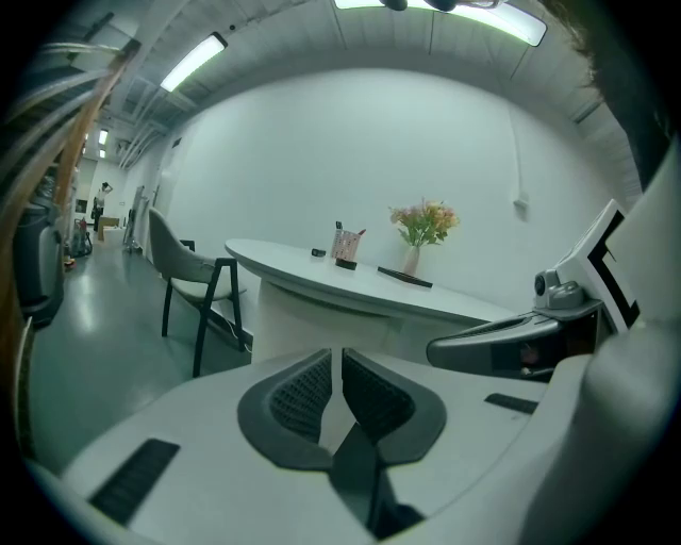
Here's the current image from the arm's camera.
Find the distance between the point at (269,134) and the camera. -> about 917 millimetres
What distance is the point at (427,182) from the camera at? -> about 682 millimetres
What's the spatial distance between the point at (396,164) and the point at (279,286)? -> about 823 millimetres
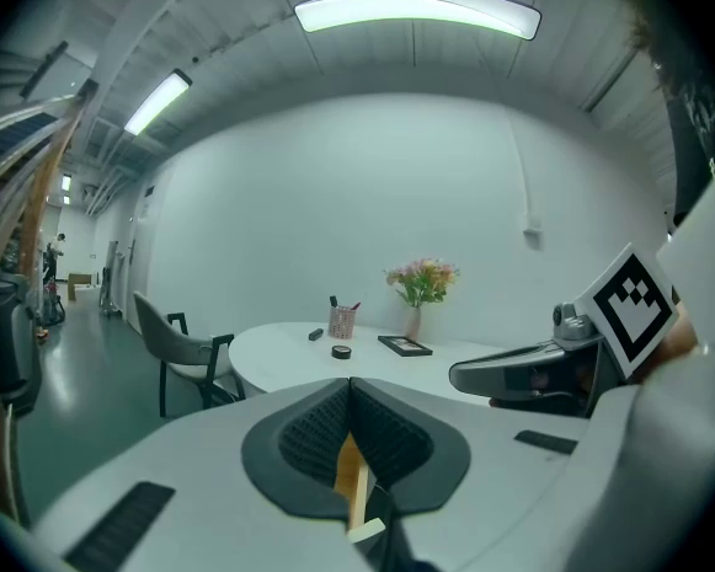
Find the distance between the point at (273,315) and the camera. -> about 963 millimetres
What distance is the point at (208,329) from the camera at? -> about 1079 millimetres
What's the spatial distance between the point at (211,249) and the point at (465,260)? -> about 1580 millimetres
